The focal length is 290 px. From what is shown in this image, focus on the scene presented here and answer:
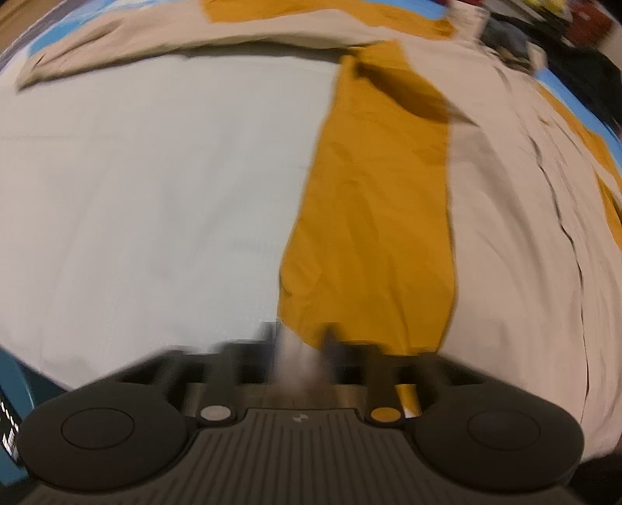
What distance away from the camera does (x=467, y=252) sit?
0.186m

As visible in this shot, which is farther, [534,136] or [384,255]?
[534,136]

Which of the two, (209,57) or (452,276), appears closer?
(452,276)

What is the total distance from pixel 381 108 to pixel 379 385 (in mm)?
240

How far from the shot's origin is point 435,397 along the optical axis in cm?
6.6

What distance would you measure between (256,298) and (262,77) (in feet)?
0.691

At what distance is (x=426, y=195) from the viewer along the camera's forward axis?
0.198 m

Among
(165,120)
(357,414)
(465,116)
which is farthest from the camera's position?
(465,116)

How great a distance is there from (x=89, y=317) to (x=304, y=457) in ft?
0.546

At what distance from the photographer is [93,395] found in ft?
0.178

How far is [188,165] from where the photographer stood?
0.191 m

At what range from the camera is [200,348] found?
0.151 meters

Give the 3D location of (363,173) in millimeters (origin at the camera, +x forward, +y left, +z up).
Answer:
(195, -42, 61)

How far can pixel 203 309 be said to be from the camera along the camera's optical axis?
15.9 cm

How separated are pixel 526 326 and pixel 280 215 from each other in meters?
0.209

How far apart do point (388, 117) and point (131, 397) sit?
26.4 centimetres

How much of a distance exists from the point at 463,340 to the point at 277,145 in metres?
0.193

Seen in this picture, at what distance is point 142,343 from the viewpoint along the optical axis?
0.477 ft

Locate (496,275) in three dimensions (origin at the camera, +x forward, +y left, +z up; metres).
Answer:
(0.184, -0.147, -0.012)

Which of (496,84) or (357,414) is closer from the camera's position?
(357,414)

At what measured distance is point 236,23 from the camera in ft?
0.901

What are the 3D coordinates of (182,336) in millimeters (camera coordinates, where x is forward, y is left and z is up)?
(151, 70, -44)

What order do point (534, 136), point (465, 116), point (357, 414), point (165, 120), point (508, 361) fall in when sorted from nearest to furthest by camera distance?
1. point (357, 414)
2. point (508, 361)
3. point (165, 120)
4. point (465, 116)
5. point (534, 136)
